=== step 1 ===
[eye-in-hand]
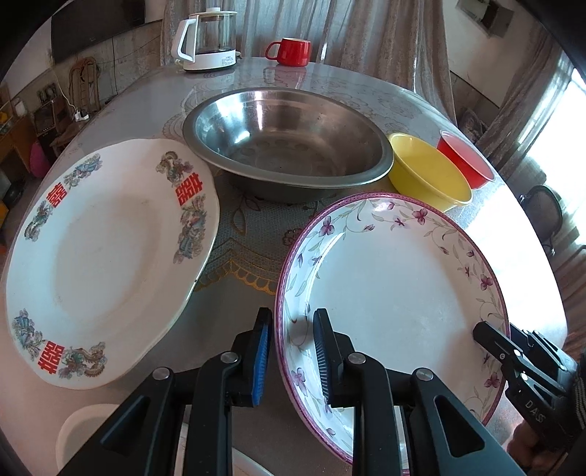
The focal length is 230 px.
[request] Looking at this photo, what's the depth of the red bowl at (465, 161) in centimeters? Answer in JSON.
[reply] {"answer_cm": 20.7}
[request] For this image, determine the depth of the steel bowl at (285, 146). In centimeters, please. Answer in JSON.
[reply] {"answer_cm": 20.4}
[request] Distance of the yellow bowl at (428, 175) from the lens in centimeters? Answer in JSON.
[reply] {"answer_cm": 23.1}
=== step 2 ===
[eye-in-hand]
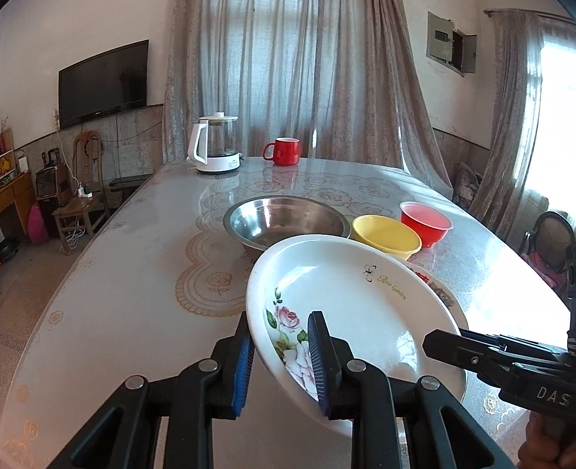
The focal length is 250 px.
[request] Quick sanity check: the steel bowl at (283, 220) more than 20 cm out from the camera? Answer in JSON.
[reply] {"answer": true}
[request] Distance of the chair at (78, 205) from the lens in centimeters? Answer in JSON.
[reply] {"answer_cm": 143.6}
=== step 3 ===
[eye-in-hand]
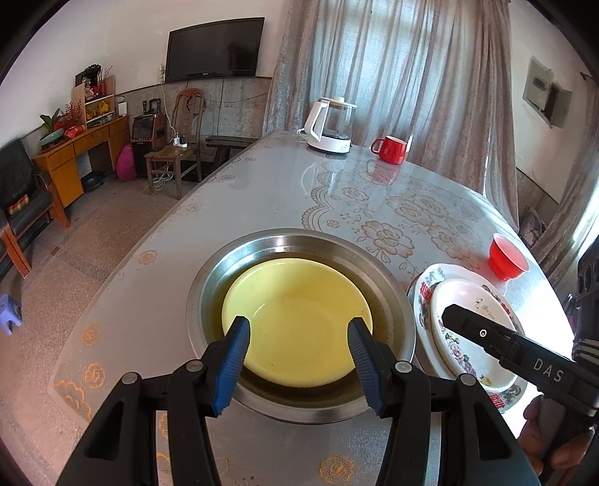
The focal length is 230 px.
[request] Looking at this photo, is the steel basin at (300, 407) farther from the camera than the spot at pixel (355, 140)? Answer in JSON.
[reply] {"answer": false}
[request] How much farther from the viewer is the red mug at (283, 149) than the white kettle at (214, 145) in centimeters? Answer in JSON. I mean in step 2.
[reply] {"answer_cm": 12.1}
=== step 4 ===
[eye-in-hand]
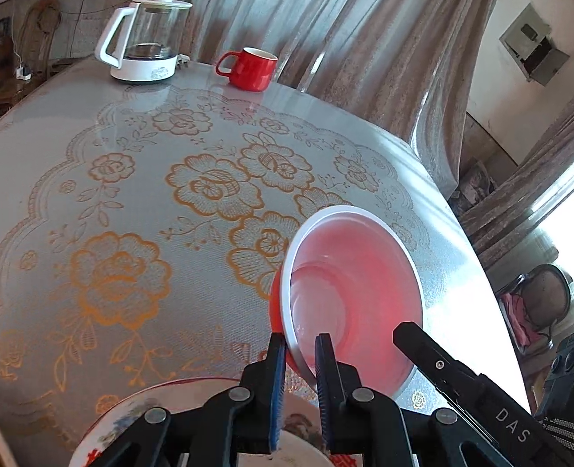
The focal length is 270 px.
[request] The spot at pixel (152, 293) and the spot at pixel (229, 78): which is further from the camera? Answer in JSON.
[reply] {"answer": "spot at pixel (229, 78)"}
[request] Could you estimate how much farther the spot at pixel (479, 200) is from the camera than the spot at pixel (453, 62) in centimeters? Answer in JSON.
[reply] {"answer_cm": 77.6}
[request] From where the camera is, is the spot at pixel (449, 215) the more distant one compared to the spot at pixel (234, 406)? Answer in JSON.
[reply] {"answer": true}
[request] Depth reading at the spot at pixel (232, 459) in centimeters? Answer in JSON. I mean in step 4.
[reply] {"answer_cm": 4.8}
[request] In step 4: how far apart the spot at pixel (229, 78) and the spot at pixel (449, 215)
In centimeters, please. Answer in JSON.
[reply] {"answer_cm": 58.5}
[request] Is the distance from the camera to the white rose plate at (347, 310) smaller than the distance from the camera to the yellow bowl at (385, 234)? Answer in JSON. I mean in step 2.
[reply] {"answer": true}
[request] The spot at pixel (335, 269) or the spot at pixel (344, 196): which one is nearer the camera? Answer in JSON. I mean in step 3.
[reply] {"answer": "spot at pixel (335, 269)"}
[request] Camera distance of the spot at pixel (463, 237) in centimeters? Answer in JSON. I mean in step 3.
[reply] {"answer_cm": 40.9}
